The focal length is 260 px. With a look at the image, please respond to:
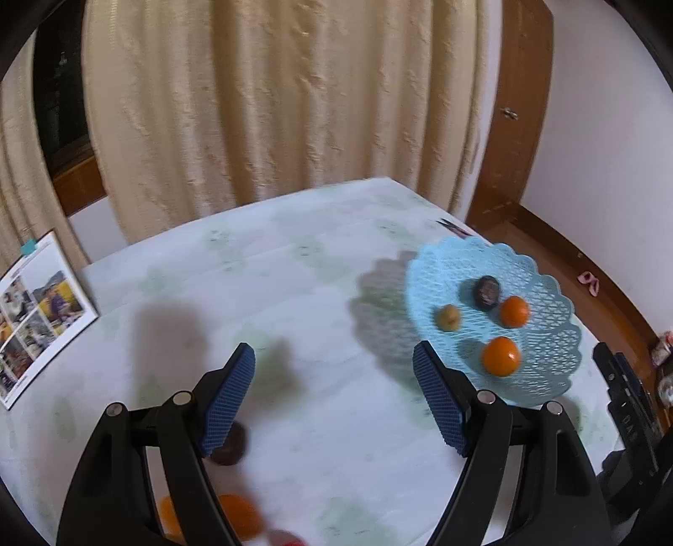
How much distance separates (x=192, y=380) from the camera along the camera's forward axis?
209mm

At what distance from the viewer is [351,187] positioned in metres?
0.488

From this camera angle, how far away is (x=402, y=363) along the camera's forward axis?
23.2 centimetres

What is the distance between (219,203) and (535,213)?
8.202 ft

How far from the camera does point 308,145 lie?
1.883 ft

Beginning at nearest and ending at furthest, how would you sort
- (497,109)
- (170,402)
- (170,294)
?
(170,402) < (170,294) < (497,109)

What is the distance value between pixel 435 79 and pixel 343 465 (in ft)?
3.229

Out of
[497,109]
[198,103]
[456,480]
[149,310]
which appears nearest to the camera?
[456,480]

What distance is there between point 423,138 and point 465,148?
218mm

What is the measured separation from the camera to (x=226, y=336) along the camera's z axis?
0.249 meters

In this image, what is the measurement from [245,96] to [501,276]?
1.783ft

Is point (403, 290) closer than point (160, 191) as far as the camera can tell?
Yes

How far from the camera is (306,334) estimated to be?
0.836 feet

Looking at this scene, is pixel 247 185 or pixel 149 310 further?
pixel 247 185

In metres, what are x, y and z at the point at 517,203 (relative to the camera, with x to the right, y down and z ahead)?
(1.698, -0.680, 1.875)

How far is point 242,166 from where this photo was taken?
0.541 meters

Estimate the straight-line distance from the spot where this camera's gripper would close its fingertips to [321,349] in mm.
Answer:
118

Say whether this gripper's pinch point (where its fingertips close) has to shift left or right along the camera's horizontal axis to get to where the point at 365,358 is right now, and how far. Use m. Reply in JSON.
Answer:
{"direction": "right", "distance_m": 0.031}

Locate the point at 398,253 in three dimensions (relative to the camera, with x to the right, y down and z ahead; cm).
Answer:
(9.0, -3.3, 34.9)

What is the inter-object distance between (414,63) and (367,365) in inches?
31.85

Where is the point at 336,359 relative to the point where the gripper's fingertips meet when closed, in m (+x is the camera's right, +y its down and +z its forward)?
(0.003, 0.043, 0.105)

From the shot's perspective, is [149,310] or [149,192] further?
[149,192]

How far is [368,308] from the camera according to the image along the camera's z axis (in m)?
0.281

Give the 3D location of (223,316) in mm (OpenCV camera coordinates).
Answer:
(-122, 44, 267)

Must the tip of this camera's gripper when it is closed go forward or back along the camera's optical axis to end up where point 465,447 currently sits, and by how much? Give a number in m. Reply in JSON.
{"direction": "back", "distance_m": 0.073}

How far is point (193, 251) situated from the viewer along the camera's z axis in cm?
34.5

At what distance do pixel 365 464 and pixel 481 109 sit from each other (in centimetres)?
107.3
